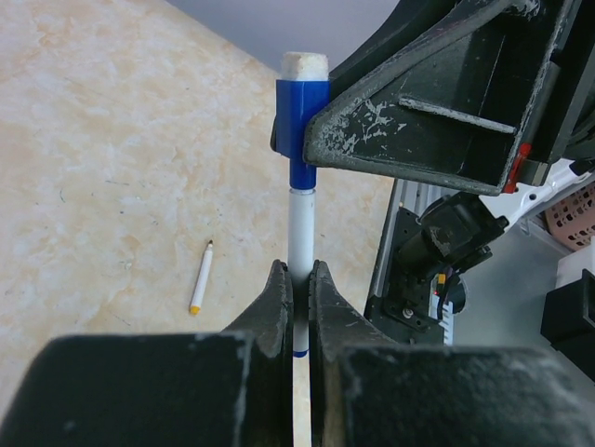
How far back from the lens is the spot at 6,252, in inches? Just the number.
12.7

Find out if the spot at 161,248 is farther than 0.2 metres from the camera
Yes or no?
yes

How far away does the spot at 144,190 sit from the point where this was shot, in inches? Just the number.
16.3

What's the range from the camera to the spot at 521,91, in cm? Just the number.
12.4

